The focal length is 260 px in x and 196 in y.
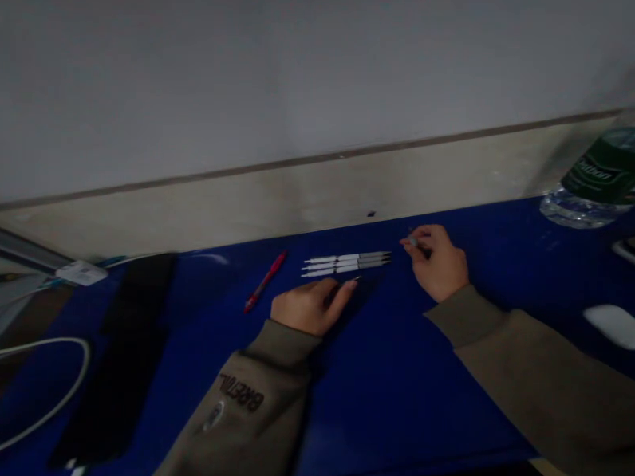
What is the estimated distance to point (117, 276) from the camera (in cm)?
50.6

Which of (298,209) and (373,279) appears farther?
(298,209)

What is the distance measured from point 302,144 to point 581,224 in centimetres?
49.3

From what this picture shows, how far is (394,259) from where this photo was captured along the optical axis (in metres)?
0.414

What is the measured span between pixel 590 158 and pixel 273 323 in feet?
1.687

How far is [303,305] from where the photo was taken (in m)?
0.311

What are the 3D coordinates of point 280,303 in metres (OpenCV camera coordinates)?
(-0.044, 0.107, 0.335)

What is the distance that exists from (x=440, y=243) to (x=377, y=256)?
0.368 ft

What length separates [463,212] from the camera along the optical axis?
489 millimetres

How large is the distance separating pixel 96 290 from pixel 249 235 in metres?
0.285

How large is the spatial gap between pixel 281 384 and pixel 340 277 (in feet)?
0.604

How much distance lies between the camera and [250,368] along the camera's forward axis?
0.289 metres

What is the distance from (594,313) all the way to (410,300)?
0.706 feet

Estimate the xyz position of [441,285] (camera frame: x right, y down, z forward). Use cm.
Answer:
(15.4, 7.7, 31.5)

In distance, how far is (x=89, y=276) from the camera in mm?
499

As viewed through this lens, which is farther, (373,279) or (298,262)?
(298,262)

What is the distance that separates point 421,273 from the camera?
0.334 meters

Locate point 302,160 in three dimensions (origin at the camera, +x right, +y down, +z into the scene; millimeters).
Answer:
(-19, -144, 358)

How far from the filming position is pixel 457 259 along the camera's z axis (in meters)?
0.317

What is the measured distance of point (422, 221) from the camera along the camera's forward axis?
496 mm
